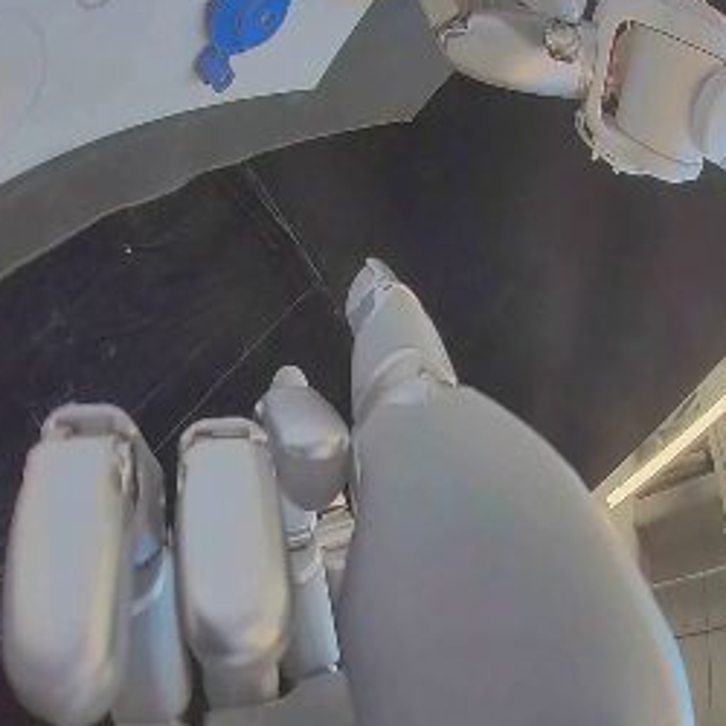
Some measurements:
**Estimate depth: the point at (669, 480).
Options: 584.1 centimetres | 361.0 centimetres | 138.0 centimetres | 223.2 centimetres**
223.2 centimetres

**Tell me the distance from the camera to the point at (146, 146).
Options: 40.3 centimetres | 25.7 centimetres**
25.7 centimetres

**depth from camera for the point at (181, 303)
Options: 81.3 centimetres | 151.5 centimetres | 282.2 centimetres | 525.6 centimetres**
81.3 centimetres

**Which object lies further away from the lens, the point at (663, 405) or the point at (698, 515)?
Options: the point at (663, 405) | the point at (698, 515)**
the point at (698, 515)

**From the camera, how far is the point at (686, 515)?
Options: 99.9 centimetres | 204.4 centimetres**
204.4 centimetres

